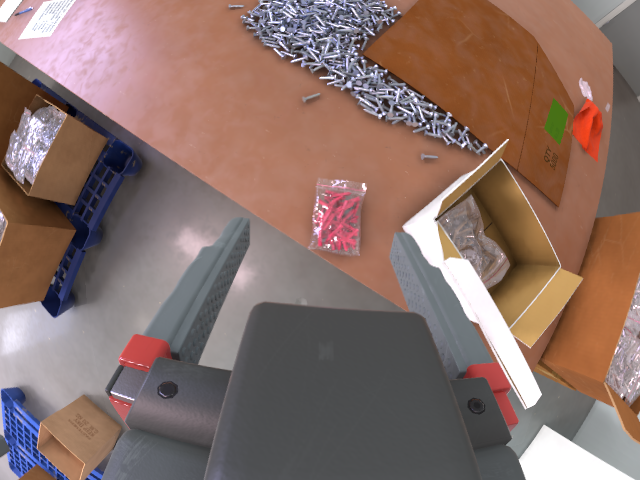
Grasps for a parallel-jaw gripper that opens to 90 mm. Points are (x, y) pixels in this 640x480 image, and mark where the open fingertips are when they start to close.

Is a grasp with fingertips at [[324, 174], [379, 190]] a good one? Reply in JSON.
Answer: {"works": false, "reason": "misses"}

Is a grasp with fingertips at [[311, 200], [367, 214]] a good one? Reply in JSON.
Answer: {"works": true}

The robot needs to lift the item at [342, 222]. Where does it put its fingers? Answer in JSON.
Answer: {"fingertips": [[313, 210], [363, 230]]}

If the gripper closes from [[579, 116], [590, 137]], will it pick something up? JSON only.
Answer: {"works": true}

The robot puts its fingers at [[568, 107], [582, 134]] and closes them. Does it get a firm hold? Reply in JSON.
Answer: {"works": false, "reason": "misses"}

